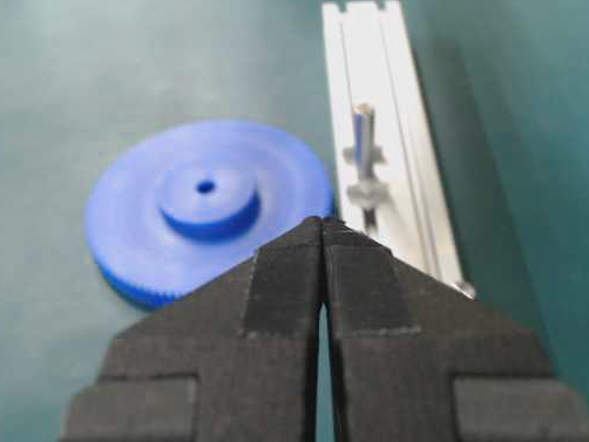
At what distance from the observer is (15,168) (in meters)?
0.508

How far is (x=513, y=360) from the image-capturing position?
87 mm

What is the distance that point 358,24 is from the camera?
21.83 inches

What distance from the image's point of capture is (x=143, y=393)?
8.1cm

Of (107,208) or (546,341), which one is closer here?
(546,341)

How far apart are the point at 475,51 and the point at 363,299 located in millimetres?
480

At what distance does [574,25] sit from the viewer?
22.20 inches

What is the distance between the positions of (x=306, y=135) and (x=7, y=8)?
31.1 cm

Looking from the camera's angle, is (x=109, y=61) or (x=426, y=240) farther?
(x=109, y=61)

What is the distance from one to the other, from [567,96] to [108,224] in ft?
1.021

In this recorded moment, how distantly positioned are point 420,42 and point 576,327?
263mm

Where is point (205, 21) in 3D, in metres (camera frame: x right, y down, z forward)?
(-0.070, -0.158, 0.608)

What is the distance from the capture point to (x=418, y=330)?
9.6cm

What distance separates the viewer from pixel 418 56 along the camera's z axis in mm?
553

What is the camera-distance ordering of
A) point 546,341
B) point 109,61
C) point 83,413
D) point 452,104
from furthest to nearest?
point 109,61 → point 452,104 → point 546,341 → point 83,413

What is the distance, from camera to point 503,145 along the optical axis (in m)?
0.482

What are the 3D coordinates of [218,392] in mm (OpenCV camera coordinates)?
(-8, 18, 82)

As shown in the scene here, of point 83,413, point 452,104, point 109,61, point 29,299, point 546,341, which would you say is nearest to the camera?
point 83,413

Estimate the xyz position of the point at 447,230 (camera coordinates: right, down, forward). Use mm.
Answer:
(83, 5, 412)

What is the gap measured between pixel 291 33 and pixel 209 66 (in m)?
0.070

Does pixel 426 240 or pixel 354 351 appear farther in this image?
pixel 426 240

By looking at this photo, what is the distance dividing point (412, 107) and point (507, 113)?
69 millimetres

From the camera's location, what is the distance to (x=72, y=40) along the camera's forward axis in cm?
60.6
